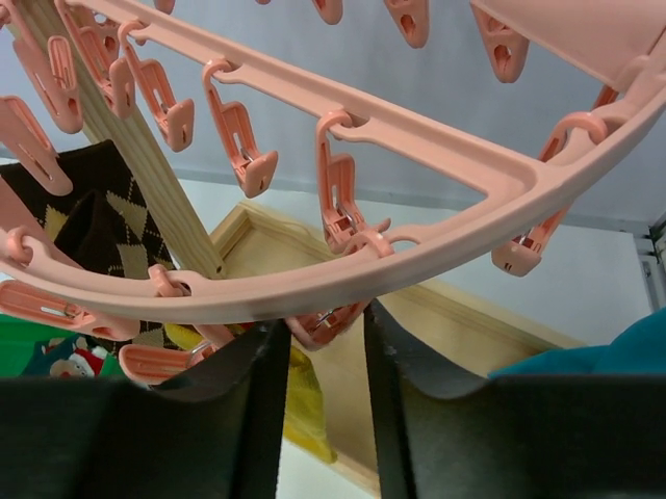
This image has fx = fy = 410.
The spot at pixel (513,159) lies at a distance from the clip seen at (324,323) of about 6.7 centimetres.
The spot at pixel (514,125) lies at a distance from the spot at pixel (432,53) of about 14.2 centimetres.
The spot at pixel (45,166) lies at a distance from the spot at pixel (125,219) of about 5.8 centimetres.
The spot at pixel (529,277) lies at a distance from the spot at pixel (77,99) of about 53.1 centimetres.
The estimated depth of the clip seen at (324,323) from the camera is 11.6 centimetres.
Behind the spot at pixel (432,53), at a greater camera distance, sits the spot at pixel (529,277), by 8.1 centimetres.
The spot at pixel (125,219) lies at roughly 28.0 centimetres from the camera.
